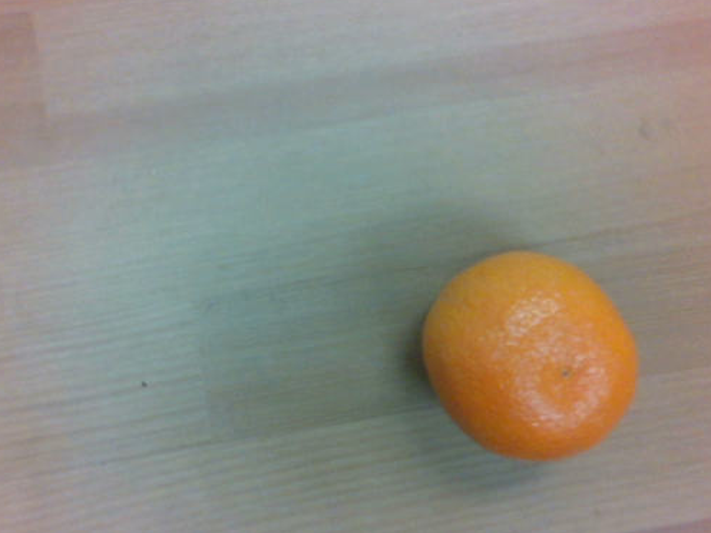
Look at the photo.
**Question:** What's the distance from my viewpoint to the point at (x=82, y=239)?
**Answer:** 27.0 cm

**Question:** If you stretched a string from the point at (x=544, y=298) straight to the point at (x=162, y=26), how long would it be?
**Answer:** 14.8 cm

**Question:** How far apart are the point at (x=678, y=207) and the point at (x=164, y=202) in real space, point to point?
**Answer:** 16.5 cm

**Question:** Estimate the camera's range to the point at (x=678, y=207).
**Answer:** 28.5 cm

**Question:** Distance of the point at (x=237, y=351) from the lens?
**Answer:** 26.7 cm

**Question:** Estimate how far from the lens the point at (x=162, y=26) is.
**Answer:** 27.9 cm

